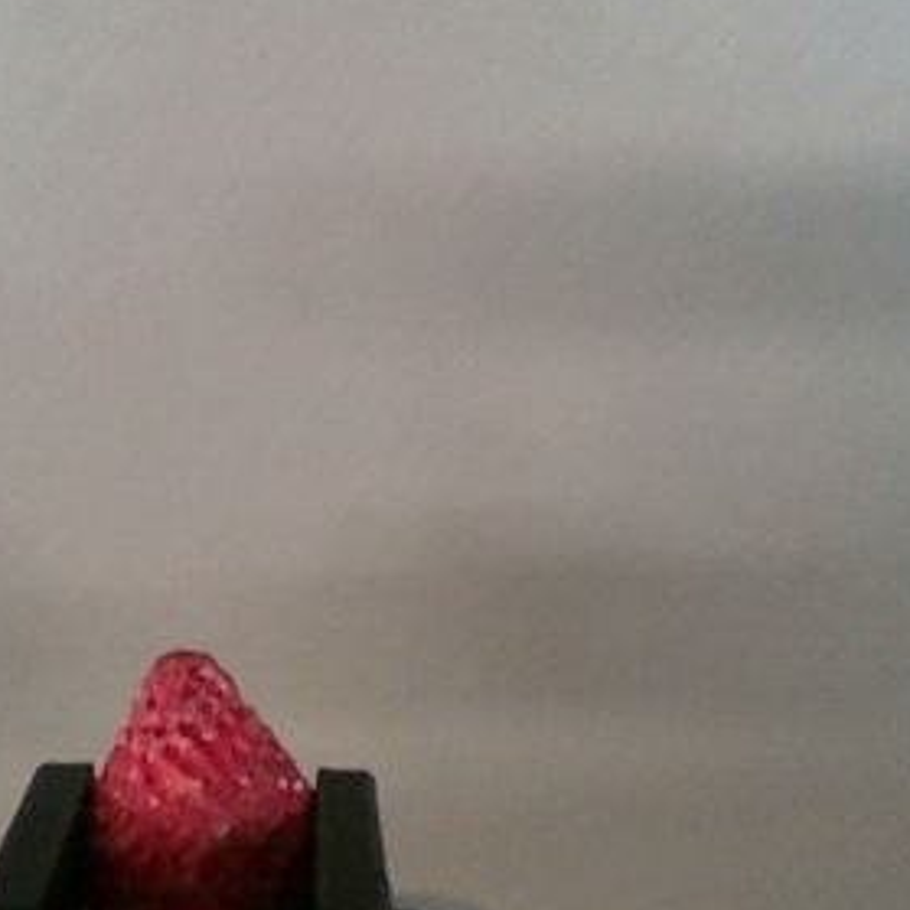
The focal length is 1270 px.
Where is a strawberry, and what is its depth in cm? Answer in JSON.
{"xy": [200, 807], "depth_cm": 13.8}
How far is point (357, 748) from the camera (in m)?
0.269
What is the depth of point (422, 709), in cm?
26.7
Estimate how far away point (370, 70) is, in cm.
23.7
